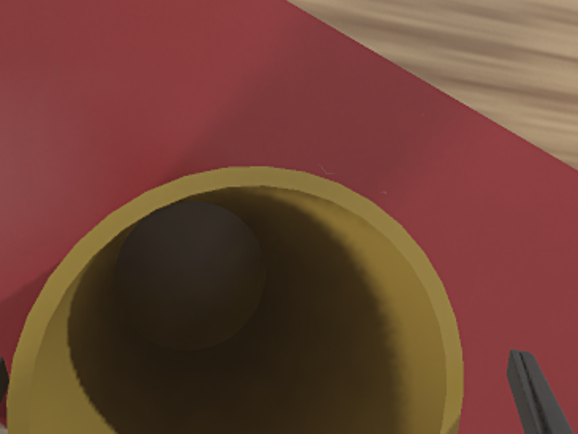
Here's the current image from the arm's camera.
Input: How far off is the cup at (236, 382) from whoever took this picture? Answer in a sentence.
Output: From the viewpoint of this photo, the cup at (236, 382) is 0.202 m away.
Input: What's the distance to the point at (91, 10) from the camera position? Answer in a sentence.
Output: From the viewpoint of this photo, the point at (91, 10) is 0.217 m away.
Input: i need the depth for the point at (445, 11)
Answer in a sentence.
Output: The camera sees the point at (445, 11) at a depth of 0.240 m.
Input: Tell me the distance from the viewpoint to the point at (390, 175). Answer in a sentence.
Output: From the viewpoint of this photo, the point at (390, 175) is 0.241 m away.
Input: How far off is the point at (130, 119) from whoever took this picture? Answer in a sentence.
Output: From the viewpoint of this photo, the point at (130, 119) is 0.222 m away.
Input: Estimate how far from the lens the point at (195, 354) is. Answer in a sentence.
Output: Looking through the camera, the point at (195, 354) is about 0.226 m away.
